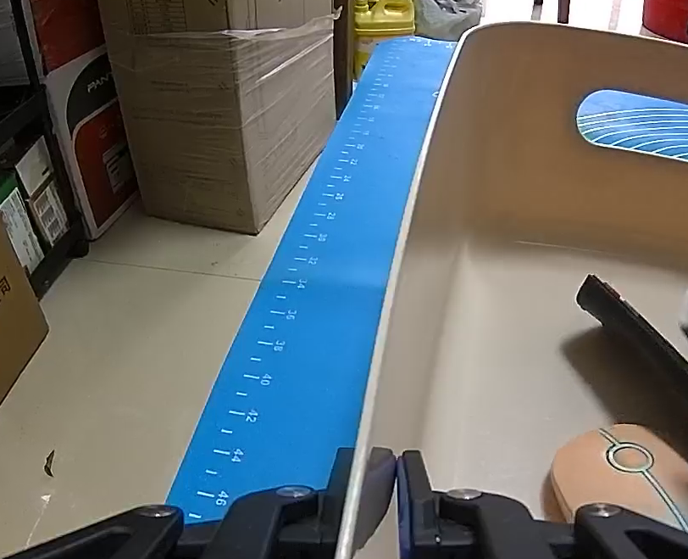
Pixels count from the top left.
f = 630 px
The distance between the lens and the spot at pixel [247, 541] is 8.1 centimetres.
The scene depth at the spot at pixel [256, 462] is 22.8 centimetres.
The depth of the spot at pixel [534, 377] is 25.1 centimetres.
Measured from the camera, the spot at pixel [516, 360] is 25.8 centimetres away.
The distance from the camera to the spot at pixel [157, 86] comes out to 93.6 centimetres.
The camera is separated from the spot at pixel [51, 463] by 74.5 centimetres.
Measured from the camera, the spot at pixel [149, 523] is 8.4 centimetres away.
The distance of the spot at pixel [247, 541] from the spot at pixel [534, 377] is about 19.4 centimetres.
